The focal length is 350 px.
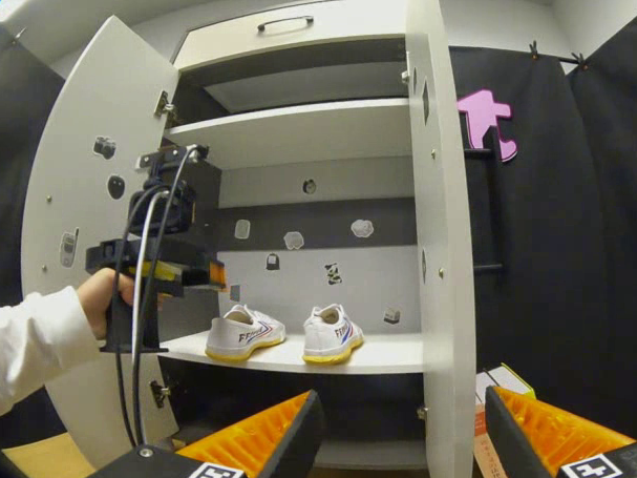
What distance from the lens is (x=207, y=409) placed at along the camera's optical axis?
25.56 inches

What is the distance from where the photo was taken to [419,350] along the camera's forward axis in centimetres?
54.2

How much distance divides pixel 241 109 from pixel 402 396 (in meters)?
0.91

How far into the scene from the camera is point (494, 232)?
82.6cm

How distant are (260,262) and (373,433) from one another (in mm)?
522

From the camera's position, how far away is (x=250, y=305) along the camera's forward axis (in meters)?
0.84

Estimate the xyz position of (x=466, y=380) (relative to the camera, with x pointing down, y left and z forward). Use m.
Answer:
(0.108, -0.092, 0.188)

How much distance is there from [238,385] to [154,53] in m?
0.88

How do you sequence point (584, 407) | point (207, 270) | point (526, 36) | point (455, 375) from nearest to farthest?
point (455, 375) < point (207, 270) < point (584, 407) < point (526, 36)

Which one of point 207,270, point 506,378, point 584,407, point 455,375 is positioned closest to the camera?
point 455,375

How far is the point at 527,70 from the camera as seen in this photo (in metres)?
0.88

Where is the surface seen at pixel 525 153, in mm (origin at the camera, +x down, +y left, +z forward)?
(-296, -606, 835)

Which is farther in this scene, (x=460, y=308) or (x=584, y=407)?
(x=584, y=407)

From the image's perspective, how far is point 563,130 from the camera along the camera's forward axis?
2.632 ft

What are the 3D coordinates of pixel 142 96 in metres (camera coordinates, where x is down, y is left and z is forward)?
(-0.281, 0.340, 0.501)

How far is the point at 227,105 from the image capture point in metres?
0.79

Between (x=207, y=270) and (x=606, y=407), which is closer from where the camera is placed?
(x=207, y=270)

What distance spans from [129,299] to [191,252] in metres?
0.10

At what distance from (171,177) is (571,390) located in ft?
3.69

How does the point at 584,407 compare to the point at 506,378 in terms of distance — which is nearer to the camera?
the point at 506,378

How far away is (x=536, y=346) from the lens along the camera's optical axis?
2.439 feet

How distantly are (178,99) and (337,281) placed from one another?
59.4 cm

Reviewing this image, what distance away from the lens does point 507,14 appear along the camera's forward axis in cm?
137.3
